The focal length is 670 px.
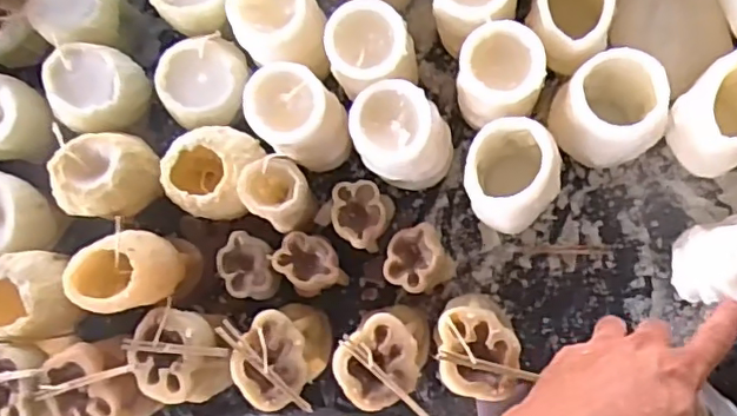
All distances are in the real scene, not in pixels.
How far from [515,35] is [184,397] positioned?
36.2 cm

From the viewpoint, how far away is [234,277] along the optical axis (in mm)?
539

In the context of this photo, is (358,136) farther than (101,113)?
No

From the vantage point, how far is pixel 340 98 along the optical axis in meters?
0.543

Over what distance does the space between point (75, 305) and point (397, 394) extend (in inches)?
10.17

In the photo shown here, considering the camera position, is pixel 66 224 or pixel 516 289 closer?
pixel 516 289

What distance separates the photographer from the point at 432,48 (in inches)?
23.41

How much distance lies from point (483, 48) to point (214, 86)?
218mm

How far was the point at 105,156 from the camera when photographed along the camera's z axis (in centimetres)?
55.3

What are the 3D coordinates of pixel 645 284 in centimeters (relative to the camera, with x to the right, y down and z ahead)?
(22.6, 6.2, 53.0)

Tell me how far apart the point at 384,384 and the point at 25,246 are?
0.318 metres

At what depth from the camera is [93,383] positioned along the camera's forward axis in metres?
0.522

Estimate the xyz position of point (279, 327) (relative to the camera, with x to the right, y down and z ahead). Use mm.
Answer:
(-66, 90, 507)

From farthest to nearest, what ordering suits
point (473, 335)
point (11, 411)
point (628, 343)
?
point (11, 411), point (473, 335), point (628, 343)

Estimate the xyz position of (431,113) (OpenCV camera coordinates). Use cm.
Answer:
(4.6, -6.8, 48.4)

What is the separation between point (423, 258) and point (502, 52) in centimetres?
16.4

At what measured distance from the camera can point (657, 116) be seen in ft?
1.504

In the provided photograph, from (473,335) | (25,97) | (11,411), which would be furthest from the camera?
(25,97)

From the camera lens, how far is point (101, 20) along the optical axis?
0.580m

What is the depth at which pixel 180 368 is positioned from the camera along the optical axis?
514 millimetres

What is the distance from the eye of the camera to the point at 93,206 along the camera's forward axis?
55.6 cm

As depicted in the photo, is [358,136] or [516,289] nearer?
[358,136]

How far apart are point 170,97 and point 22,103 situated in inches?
5.23
